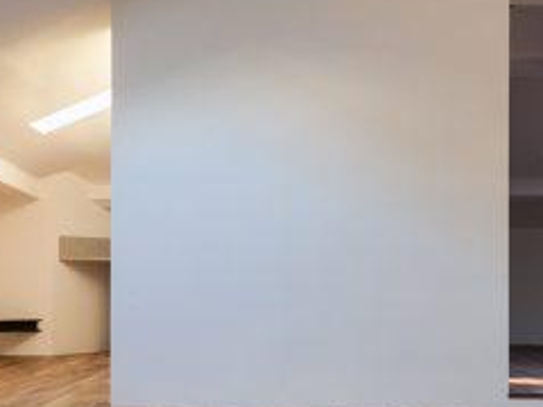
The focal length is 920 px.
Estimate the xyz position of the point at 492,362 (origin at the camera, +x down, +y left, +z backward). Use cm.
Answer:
(105, -145, -603)

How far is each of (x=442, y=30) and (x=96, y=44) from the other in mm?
2646

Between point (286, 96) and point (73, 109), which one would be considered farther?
point (73, 109)

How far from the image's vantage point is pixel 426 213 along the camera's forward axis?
6.09 m

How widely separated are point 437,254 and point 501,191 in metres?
0.60

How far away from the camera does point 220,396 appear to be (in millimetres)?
6081

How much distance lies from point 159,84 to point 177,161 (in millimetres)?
535

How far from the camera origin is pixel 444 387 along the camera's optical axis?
6040 millimetres

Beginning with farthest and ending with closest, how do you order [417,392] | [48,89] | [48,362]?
1. [48,362]
2. [48,89]
3. [417,392]

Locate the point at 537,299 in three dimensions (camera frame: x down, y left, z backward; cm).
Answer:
(111, -306, -1054)

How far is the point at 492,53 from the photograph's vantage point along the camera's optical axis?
242 inches

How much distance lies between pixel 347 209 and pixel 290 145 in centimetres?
57

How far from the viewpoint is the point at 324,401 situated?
6.06m

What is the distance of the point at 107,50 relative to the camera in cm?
732

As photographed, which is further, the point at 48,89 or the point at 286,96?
the point at 48,89

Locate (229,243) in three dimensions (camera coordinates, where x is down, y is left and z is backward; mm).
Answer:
(263, 276, -6135)

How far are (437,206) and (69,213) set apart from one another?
5.57 m

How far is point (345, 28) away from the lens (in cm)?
619

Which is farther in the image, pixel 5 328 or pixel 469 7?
pixel 5 328

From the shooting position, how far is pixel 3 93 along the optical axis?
7210 mm

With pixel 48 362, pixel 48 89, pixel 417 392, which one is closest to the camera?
pixel 417 392

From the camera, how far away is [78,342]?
10.8 metres

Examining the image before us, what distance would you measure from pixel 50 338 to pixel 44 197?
155 centimetres
